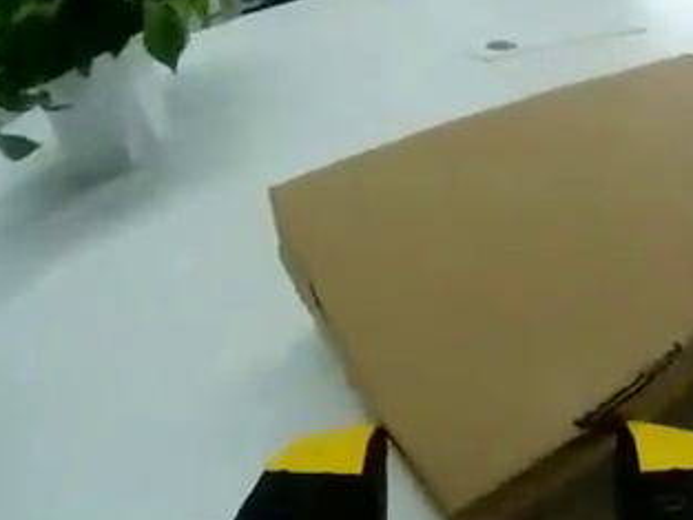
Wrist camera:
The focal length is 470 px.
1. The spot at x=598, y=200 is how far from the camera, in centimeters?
14.8
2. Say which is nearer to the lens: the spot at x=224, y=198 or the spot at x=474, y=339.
spot at x=474, y=339
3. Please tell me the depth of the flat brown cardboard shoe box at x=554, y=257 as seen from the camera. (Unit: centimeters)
13.5
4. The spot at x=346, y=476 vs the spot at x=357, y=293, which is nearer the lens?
spot at x=346, y=476
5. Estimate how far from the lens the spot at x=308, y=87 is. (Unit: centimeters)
52.7
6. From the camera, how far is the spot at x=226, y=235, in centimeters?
35.0
